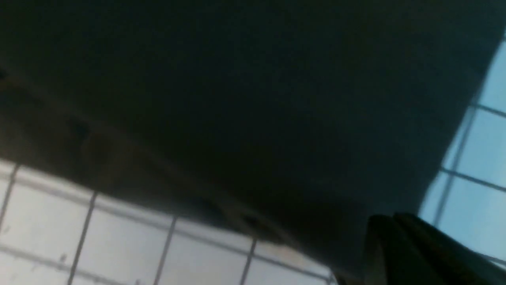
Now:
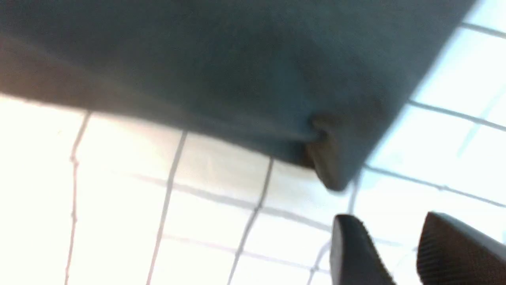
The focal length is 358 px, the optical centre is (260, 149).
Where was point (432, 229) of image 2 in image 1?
on the gripper
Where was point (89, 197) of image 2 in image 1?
out of view
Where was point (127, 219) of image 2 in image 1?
out of view
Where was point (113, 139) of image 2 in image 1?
out of view
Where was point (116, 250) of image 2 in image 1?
out of view
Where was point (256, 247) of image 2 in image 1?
out of view
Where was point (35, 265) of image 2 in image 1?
out of view
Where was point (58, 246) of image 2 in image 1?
out of view
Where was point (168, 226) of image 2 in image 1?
out of view
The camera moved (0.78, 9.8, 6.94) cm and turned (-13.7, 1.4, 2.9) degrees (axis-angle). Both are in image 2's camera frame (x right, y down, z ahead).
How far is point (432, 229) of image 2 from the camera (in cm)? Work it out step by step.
In image 1: it moves with the camera, so can't triangulate
Depth: about 10.2 cm
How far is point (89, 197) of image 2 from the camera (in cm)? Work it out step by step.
In image 1: out of view, so can't triangulate
Depth: about 19.7 cm
